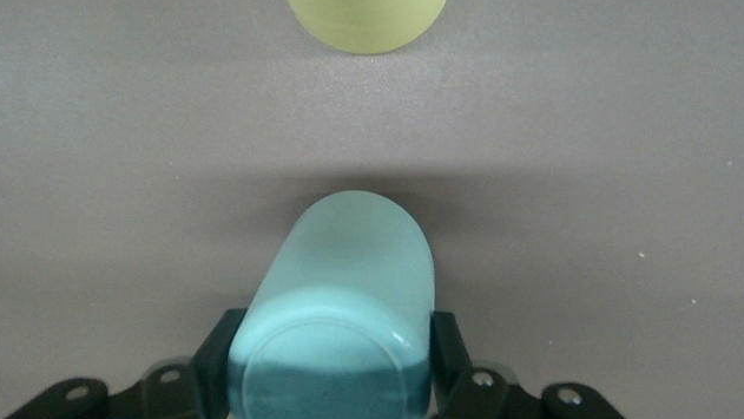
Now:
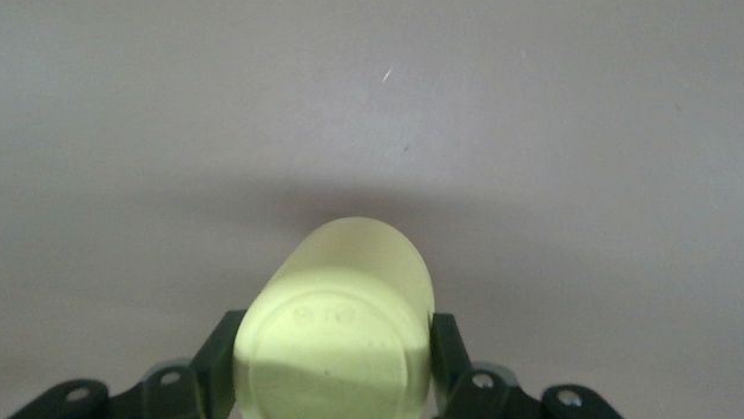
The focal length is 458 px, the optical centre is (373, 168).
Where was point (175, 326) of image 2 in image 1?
[95, 190]
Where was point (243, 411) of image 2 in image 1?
moved
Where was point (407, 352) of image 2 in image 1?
moved
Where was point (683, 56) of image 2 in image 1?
out of view
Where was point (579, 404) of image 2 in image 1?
on the gripper
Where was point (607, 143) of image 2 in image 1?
out of view
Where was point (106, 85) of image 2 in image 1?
out of view
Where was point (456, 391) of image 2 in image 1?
on the gripper
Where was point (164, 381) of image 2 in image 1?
on the gripper
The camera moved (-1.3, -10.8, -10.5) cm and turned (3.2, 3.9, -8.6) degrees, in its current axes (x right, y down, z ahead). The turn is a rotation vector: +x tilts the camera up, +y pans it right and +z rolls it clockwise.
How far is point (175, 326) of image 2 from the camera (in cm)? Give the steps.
Same point in image 1: (95, 190)
Lens distortion: small
Without the rotation = (95, 190) rotated by (-3.2, -3.9, 8.6) degrees = (48, 171)
Disparity in y = 171 - 326 = -155 px
Pixels from centre = 171 - 168 = 3 px
Depth = (focal length * move down - pixels from centre * move ahead) / disparity = (458 * (-10.8) - 3 * (-10.5)) / (-155) = (-4946.4 - (-31.5)) / (-155) = -4914.9 / (-155) = 31.7 cm
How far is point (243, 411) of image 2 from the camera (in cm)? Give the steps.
Same point in image 1: it moved, so can't triangulate
Depth by eye ~ 12.8 cm
